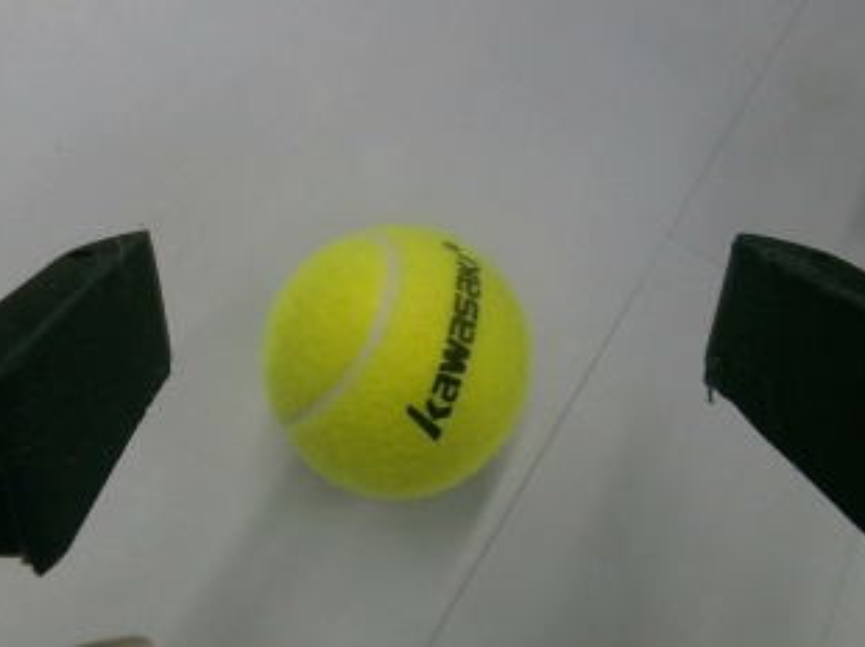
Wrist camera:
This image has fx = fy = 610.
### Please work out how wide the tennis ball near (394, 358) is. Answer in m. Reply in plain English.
The tennis ball near (394, 358) is approximately 0.059 metres in width.

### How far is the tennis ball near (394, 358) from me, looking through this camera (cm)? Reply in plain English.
From where the picture was taken, the tennis ball near (394, 358) is about 12.2 centimetres away.

